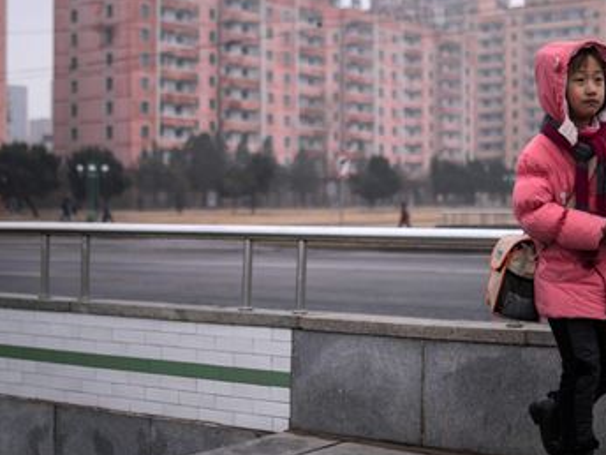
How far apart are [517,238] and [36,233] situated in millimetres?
4104

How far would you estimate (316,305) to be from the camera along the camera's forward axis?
39.8ft

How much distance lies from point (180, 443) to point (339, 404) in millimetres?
1305

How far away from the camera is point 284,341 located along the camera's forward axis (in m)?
5.92

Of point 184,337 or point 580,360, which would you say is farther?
point 184,337

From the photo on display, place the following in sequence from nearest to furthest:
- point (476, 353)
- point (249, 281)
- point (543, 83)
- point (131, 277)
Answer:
point (543, 83) < point (476, 353) < point (249, 281) < point (131, 277)

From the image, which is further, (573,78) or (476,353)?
(476,353)

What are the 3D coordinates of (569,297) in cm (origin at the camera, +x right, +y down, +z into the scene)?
(113, 29, 406)

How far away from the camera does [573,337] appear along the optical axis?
13.5 ft

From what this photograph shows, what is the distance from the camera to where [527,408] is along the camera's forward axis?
4.87 meters

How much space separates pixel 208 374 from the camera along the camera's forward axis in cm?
628

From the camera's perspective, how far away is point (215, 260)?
20414mm

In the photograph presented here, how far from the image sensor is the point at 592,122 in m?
4.15

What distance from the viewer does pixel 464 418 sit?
5.17 metres

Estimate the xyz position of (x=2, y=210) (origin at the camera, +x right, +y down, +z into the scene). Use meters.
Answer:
(-23.40, -1.32, 76.11)

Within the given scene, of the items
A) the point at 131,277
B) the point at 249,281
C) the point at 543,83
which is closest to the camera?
the point at 543,83

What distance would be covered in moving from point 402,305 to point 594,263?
7755mm

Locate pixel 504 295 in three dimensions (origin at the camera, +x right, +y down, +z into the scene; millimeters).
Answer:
(916, 308, 4355)

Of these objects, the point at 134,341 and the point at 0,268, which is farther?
the point at 0,268

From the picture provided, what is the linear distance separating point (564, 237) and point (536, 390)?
132 cm

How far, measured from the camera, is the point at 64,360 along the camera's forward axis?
714 cm

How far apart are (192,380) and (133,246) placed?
10.8ft

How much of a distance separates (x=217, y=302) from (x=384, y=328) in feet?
23.1
